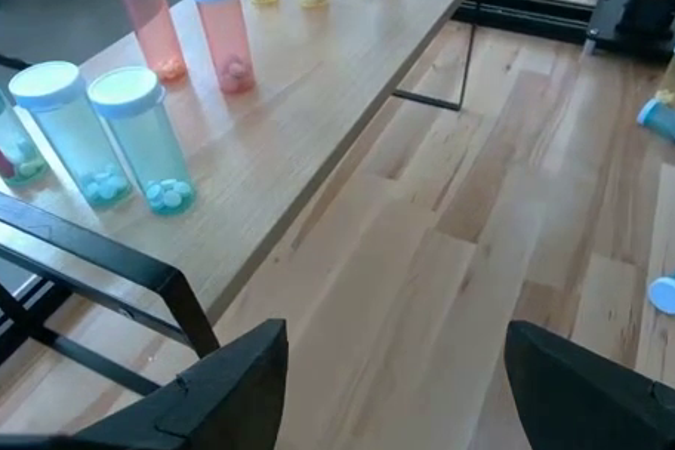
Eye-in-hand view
### After a horizontal flip (left swapped with right), which half of the image would the white cap at 125,92 be in, left or right?
right

### If the gripper ignored the item closer to the image's bottom edge, which of the pink bottle at 216,12 or the white cap at 125,92 would it pick?
the pink bottle

